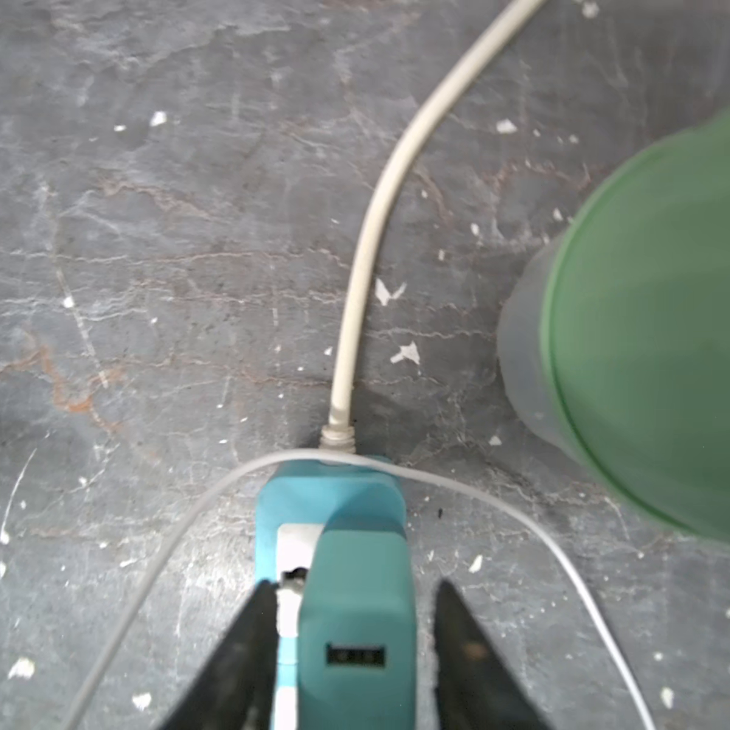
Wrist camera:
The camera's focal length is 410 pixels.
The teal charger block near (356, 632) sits 0.6 inches from the gripper's fingertips.
